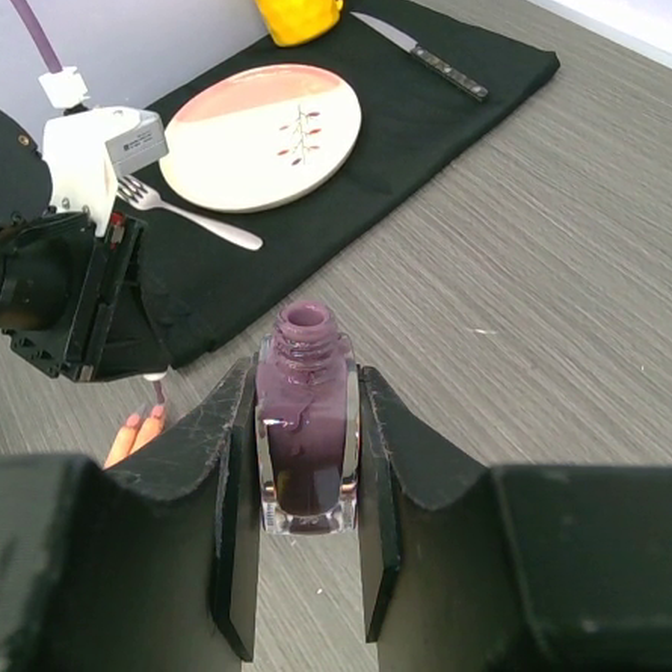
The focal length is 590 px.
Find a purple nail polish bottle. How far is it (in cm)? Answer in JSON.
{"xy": [307, 416], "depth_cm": 11.3}
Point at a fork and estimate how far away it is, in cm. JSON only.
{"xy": [135, 192], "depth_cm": 59.0}
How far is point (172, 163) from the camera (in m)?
0.592
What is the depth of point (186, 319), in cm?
48.5
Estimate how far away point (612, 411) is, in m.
0.391
